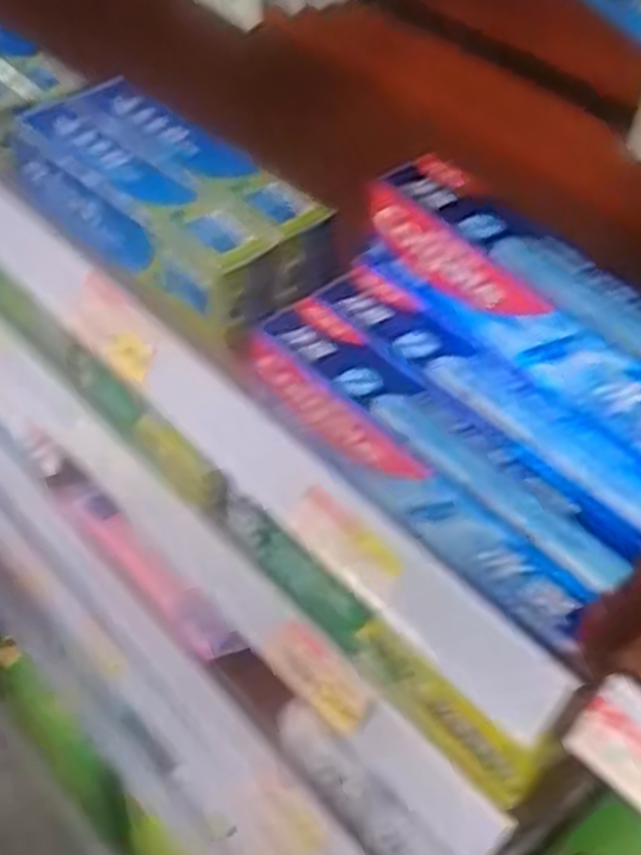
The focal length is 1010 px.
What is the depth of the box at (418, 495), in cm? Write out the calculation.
Opposite edges: (262, 322), (589, 603)
True size ≈ 19.5 cm
Size in the image = √((589 − 262)² + (603 − 322)²) = 431 px
Distance = focal length × true size ÷ size in the image = 1010 × 19.5 ÷ 431 = 45.7 cm
